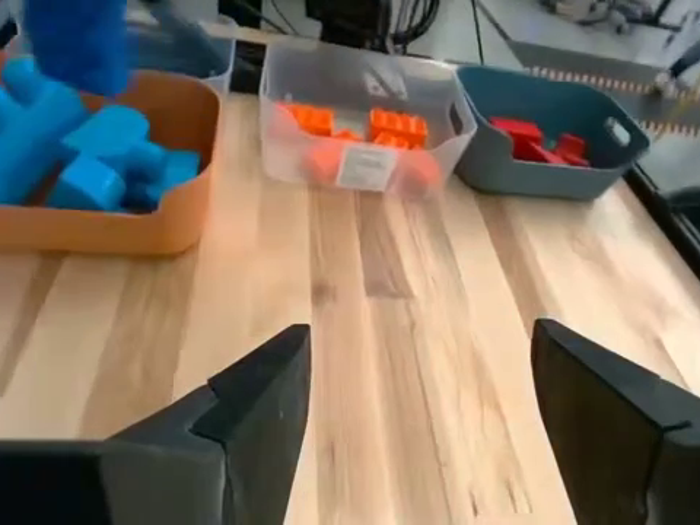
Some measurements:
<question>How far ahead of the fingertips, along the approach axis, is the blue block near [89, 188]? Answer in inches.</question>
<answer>The approach-axis offset between the TCP and the blue block near [89, 188] is 8.2 inches.</answer>
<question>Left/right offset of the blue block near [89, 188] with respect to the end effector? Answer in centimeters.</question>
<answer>The TCP must translate sideways to align with the blue block near [89, 188], by 19.4 centimeters left.</answer>
